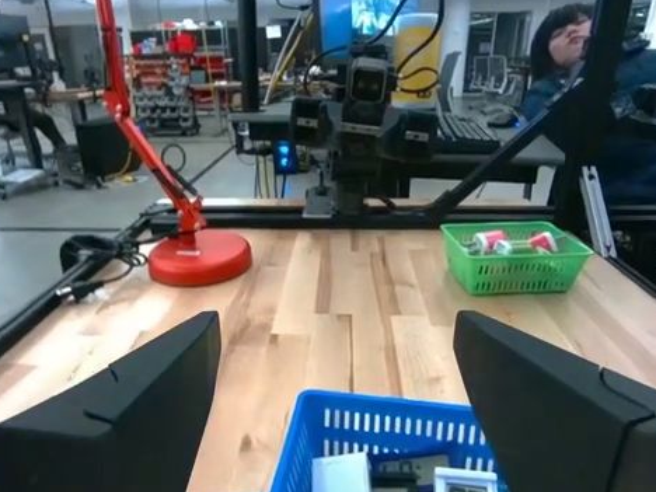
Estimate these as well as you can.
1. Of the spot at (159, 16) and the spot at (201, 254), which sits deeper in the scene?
The spot at (159, 16) is further.
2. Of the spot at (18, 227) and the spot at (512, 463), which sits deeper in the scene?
The spot at (18, 227) is further.
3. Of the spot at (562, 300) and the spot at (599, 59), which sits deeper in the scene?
The spot at (599, 59) is further.
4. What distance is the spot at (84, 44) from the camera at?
455.6 cm.
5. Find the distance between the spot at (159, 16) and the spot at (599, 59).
Somewhere around 490.6 cm.
